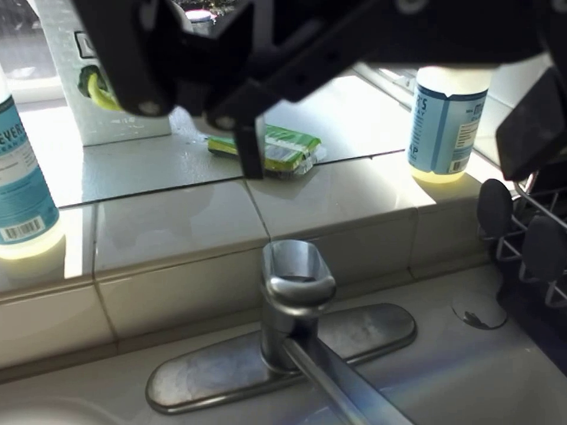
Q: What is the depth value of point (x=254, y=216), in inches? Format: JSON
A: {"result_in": 13.5}
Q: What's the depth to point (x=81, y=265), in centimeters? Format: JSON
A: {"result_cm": 30.0}
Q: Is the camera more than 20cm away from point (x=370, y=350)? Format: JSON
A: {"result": true}
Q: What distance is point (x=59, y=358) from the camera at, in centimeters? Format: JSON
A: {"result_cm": 31.7}
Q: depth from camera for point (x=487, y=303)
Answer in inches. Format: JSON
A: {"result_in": 13.9}
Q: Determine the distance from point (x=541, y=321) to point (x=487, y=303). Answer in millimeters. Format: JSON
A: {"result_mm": 44}
